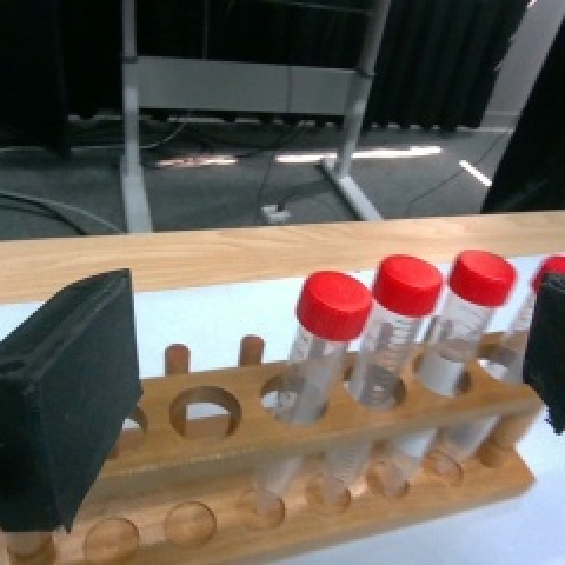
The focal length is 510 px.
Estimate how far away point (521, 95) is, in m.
2.577
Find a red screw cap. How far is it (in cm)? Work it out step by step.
Position in the image: (408, 278)
Endpoints: (378, 276), (439, 296)
Span in pixels = √((439 - 378)² + (296 - 276)²) = 64 px
True span ≈ 1.9 cm
Distance = focal length · true span / span in pixels = 510 · 1.9 / 64 = 15.1 cm
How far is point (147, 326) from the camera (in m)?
0.310
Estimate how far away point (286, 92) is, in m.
1.655
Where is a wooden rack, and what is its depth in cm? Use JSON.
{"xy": [168, 512], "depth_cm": 20.7}
